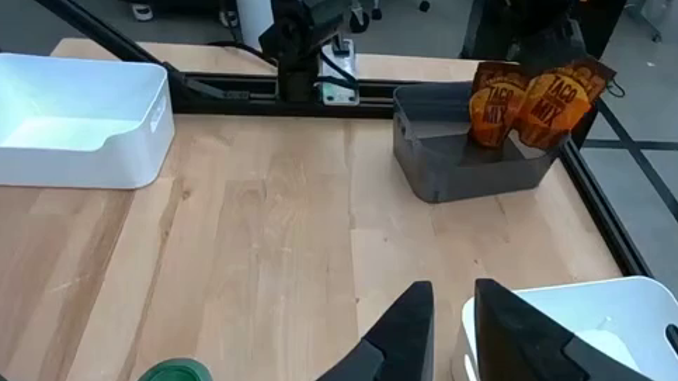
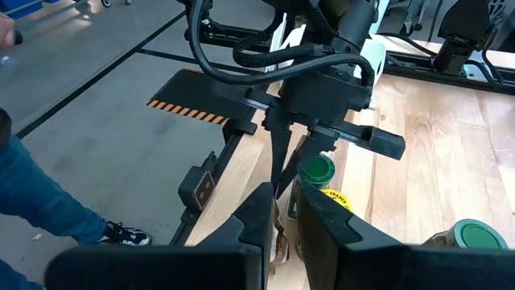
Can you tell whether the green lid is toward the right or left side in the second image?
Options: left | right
right

